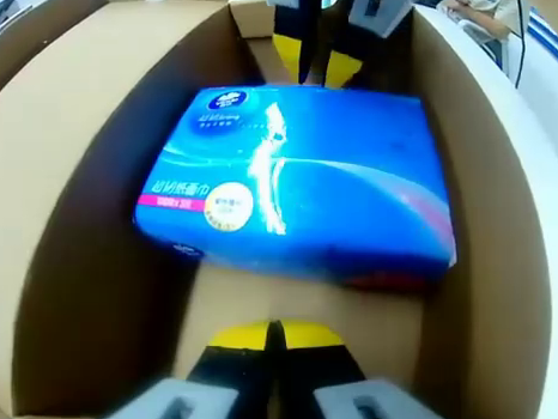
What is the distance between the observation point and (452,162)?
0.330 ft

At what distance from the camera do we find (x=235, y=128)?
4.36 inches

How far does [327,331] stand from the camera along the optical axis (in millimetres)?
89

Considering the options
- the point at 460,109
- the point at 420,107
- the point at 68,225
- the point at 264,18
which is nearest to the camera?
the point at 68,225

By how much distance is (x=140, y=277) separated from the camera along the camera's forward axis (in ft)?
0.361

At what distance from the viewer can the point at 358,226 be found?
8.3cm

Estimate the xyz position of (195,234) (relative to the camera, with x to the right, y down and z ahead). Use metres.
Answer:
(-0.032, 0.010, 0.094)

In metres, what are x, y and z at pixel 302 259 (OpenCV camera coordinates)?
(0.009, 0.018, 0.091)

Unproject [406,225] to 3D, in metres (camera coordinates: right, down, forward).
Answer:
(0.045, 0.006, 0.081)

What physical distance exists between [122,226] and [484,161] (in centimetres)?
15.5

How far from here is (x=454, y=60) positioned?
0.292 feet

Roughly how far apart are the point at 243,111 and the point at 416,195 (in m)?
0.087

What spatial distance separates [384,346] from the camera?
10.8 centimetres

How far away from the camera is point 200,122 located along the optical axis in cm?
11.7

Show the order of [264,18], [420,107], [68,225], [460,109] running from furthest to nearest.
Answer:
[264,18] > [420,107] > [460,109] > [68,225]

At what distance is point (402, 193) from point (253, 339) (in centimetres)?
7.8

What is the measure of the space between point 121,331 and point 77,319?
29 mm

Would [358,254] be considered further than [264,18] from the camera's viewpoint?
No

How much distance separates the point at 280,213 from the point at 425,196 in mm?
56

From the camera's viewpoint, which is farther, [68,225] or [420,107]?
[420,107]

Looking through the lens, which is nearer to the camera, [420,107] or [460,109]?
[460,109]

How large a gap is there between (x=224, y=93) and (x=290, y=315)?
0.126 metres

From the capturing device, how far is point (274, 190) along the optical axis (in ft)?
0.304
